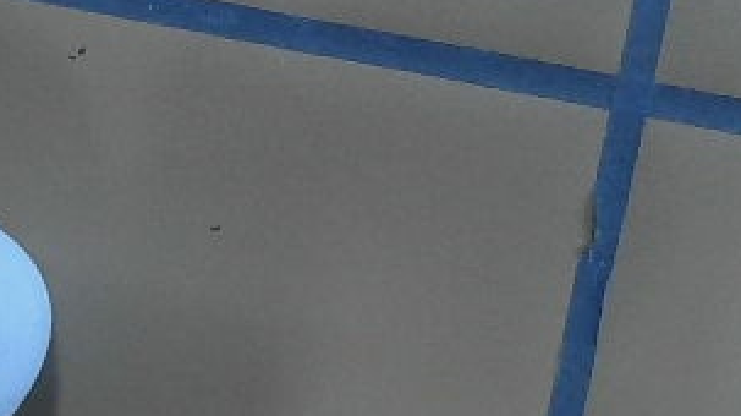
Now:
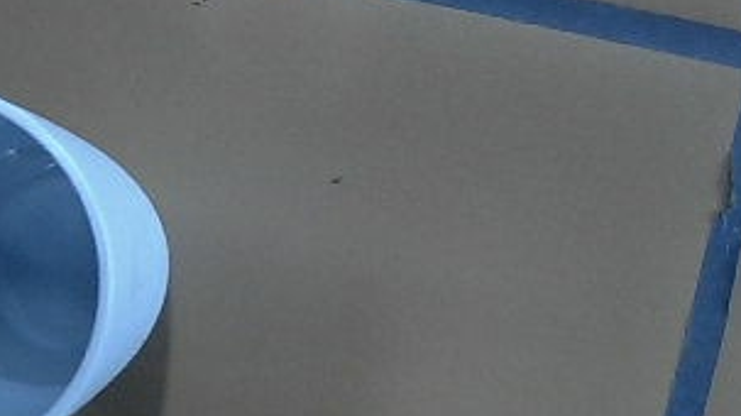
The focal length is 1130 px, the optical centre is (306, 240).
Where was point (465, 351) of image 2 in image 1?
[347, 391]
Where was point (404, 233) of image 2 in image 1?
[284, 278]
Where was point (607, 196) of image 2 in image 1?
[478, 236]
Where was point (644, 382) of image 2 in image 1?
[520, 415]
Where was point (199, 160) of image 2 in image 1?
[80, 212]
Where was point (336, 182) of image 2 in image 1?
[216, 230]
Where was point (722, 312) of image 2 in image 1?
[592, 344]
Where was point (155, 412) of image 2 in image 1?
out of view
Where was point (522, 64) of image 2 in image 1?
[392, 110]
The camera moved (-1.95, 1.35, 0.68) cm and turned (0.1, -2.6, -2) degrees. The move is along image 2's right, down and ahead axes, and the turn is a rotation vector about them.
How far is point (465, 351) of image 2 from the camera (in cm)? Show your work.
Same point in image 1: (347, 391)
Lens distortion: small
Without the rotation = (347, 391) rotated by (-0.1, 2.6, 2) degrees = (393, 396)
Disparity in x = 393 − 465 = -72 px
Pixels from centre = 393 − 306 = 87 px
Depth = (focal length × move right − pixels from centre × move ahead) / disparity = (1130 × (-1.95) − 87 × 0.68) / (-72) = (-2203.5 − 59.16) / (-72) = -2262.66 / (-72) = 31.4 cm
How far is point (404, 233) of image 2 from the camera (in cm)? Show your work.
Same point in image 1: (284, 278)
Lens distortion: small
Without the rotation = (284, 278) rotated by (-0.1, 2.6, 2) degrees = (334, 280)
Disparity in x = 334 − 404 = -70 px
Pixels from centre = 334 − 306 = 28 px
Depth = (focal length × move right − pixels from centre × move ahead) / disparity = (1130 × (-1.95) − 28 × 0.68) / (-70) = (-2203.5 − 19.04) / (-70) = -2222.54 / (-70) = 31.8 cm
